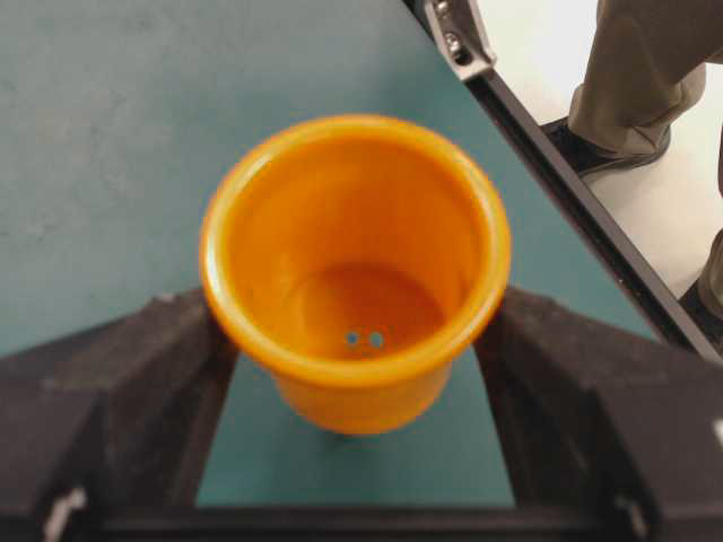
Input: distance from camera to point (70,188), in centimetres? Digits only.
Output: 22.5
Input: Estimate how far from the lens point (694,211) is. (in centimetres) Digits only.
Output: 113.7
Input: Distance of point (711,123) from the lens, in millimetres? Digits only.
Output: 1203
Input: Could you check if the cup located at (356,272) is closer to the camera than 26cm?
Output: yes
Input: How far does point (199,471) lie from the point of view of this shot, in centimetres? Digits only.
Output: 13.5
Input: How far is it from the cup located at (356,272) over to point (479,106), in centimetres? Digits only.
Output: 9.5
